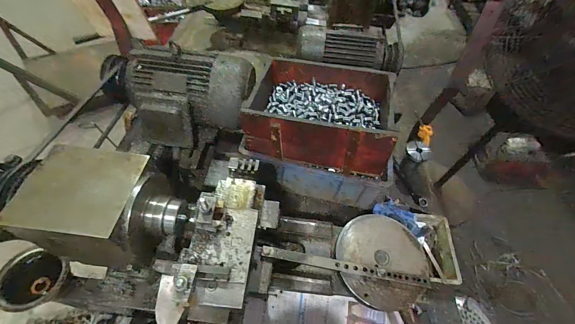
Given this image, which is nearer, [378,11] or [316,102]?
[316,102]

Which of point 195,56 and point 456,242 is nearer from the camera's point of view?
point 195,56

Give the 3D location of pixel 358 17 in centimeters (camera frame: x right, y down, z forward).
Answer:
(29.7, -60.5, 115.0)

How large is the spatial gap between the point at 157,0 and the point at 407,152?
6.897ft

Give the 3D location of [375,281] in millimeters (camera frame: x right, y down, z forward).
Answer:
(171, 233, 533)

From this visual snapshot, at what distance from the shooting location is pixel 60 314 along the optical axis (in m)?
1.26

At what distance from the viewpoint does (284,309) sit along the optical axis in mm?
609

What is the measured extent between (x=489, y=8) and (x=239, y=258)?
2.69m

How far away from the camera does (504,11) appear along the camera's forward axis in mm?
2121

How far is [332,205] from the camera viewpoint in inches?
31.30

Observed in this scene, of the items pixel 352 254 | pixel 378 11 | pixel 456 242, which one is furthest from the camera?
pixel 456 242

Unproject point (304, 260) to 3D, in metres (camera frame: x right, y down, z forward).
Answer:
(0.034, 0.194, 0.536)

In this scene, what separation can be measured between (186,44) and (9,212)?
1027 mm

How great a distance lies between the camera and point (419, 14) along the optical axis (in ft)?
3.69

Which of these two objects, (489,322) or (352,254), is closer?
(352,254)

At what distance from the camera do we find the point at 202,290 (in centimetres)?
45.9

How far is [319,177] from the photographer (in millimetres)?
740

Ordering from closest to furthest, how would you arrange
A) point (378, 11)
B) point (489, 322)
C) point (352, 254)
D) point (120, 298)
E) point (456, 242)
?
point (352, 254)
point (120, 298)
point (378, 11)
point (489, 322)
point (456, 242)

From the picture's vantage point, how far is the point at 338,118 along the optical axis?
26.83 inches

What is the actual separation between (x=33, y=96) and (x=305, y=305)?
74.11 inches

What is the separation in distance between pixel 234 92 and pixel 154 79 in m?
0.19

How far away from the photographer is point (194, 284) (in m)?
0.46

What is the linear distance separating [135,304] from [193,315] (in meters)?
0.27
